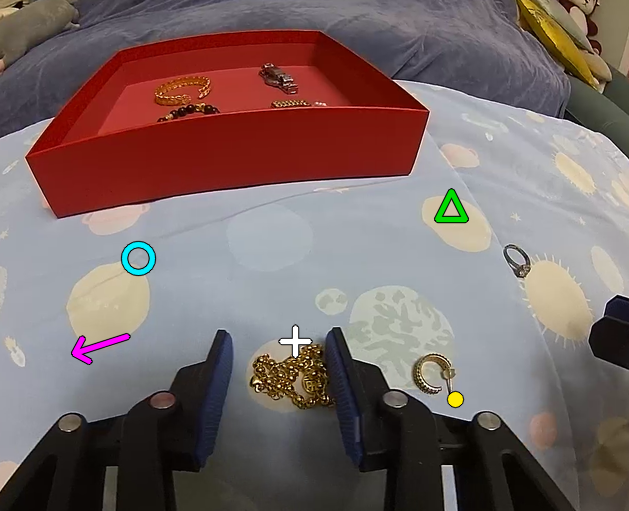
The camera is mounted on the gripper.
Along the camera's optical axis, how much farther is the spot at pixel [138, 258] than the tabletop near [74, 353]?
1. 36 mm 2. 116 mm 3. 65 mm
1.
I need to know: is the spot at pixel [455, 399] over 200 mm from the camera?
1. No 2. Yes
1.
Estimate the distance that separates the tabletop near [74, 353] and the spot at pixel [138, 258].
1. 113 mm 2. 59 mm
2.
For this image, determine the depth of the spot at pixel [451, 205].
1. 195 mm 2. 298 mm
1.
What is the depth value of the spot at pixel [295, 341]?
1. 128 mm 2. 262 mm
1.
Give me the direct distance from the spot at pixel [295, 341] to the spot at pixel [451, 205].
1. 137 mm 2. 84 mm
1.
